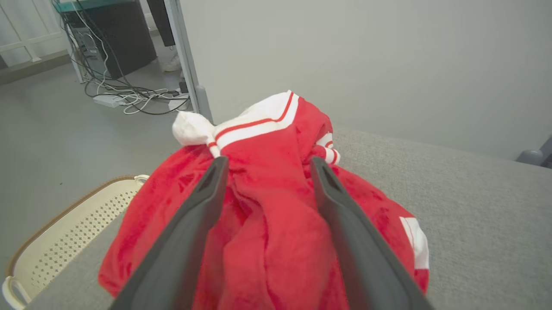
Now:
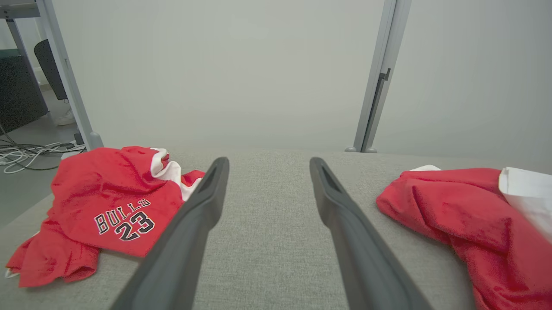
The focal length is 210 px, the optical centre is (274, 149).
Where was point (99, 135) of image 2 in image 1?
[205, 88]
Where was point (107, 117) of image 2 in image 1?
[213, 72]
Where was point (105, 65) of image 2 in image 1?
[217, 10]
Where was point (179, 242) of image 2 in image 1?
on the gripper
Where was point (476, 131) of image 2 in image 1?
out of view
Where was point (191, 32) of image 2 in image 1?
out of view
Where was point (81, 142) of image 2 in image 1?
[185, 91]
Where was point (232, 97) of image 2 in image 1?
[366, 59]
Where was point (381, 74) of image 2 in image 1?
out of view
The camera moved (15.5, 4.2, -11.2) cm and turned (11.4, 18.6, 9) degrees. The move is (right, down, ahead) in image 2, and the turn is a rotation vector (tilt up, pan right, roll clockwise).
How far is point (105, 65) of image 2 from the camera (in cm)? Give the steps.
Same point in image 1: (217, 10)
Lens distortion: too large to triangulate
Estimated depth ≈ 67.3 cm
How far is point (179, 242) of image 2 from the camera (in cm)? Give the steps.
Same point in image 1: it moves with the camera, so can't triangulate
Estimated depth ≈ 6.0 cm
